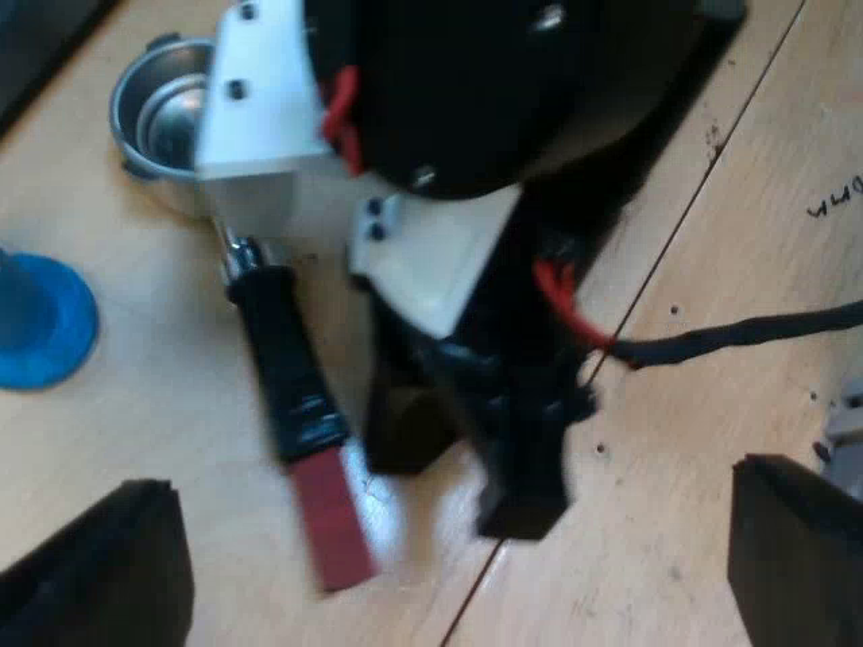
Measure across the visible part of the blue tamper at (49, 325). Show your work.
True size ≈ 4.7 cm
Opposite edges: (49, 258), (49, 386)
Apparent size = 386 - 258 = 128 px
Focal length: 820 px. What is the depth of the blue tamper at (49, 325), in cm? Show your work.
Distance = focal length × true size / apparent size = 820 × 4.7 / 128 = 30.1 cm
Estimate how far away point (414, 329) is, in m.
0.22
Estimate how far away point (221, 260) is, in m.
0.32
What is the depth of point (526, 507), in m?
0.19
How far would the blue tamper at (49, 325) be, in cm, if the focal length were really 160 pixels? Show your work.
Distance = focal length × true size / apparent size = 160 × 4.7 / 128 = 5.9 cm
